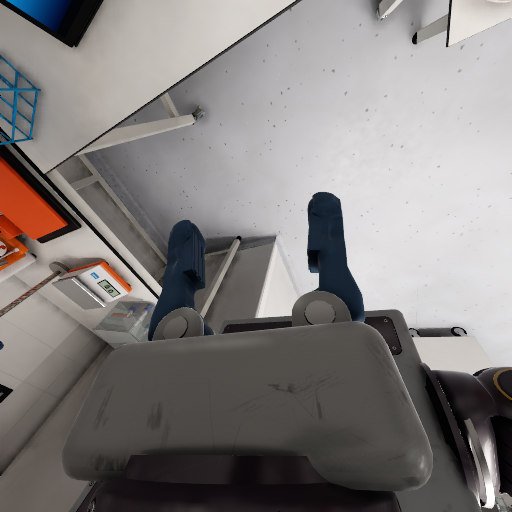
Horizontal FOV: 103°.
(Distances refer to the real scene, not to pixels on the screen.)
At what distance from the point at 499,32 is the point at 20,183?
1.787 metres

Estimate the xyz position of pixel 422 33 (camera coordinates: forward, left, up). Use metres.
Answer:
(0.786, -0.641, 0.857)

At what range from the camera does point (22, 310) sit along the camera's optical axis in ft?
3.398

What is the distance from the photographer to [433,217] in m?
1.289

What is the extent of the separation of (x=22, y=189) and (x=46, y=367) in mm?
1017

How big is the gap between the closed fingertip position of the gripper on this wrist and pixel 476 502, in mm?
260

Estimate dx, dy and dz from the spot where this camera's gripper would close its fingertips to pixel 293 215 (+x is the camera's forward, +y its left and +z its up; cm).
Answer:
(136.5, -27.5, 27.5)

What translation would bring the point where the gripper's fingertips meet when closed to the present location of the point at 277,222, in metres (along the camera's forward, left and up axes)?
(1.429, -0.165, 0.235)

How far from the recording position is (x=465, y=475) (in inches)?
6.13

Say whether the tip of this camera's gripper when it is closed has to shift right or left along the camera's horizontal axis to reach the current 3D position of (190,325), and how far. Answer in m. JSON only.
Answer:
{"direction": "left", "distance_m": 0.021}

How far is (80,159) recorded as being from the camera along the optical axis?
1.340m

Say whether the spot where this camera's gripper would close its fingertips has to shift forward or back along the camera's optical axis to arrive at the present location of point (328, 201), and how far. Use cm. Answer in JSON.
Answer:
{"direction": "back", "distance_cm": 2.2}

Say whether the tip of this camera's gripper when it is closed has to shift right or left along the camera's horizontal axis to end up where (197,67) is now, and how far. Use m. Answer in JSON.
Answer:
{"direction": "left", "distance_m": 0.101}

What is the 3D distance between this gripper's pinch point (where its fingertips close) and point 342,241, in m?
0.054

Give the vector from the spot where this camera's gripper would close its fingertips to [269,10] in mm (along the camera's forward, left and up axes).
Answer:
(179, -22, 342)

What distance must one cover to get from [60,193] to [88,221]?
4.04 inches

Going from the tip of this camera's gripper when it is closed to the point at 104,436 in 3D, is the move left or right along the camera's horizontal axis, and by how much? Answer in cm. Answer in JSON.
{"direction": "left", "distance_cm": 2.9}

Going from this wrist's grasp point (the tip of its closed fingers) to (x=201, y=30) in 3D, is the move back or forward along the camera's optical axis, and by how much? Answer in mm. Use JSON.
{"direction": "forward", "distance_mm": 208}

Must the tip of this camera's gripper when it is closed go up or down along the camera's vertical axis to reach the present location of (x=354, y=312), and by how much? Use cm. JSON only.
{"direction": "down", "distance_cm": 3.8}

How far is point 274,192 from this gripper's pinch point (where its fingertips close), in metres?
1.363
